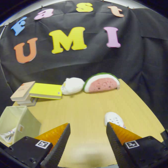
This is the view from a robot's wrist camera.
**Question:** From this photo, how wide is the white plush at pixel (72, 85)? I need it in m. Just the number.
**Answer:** 0.18

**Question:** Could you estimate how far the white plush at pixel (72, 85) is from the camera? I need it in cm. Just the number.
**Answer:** 59

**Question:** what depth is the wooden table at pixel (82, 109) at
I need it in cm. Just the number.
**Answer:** 50

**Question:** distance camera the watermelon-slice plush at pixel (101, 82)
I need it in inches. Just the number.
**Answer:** 24

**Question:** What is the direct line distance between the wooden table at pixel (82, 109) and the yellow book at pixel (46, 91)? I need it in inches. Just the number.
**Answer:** 13

